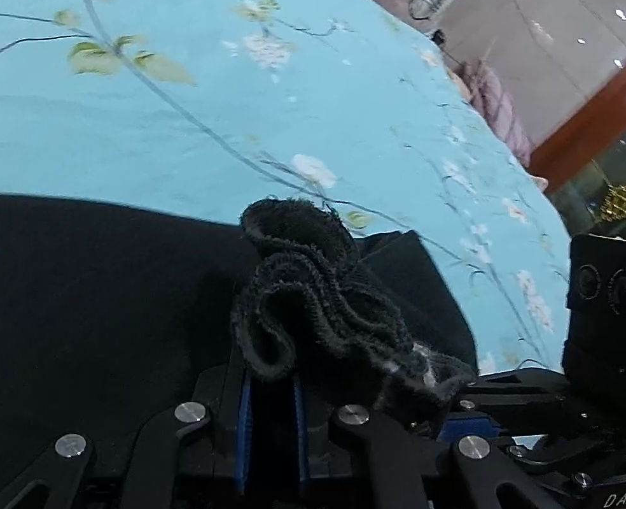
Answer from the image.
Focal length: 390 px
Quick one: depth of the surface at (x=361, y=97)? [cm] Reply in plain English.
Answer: 37.5 cm, roughly.
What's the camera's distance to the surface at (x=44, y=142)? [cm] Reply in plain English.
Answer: Roughly 13.6 cm.
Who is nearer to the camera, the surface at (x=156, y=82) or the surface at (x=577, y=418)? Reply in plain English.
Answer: The nearer one is the surface at (x=577, y=418).
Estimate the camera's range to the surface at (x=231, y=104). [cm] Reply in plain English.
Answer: 24.2 cm from the camera.
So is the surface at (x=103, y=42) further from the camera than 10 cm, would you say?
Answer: Yep
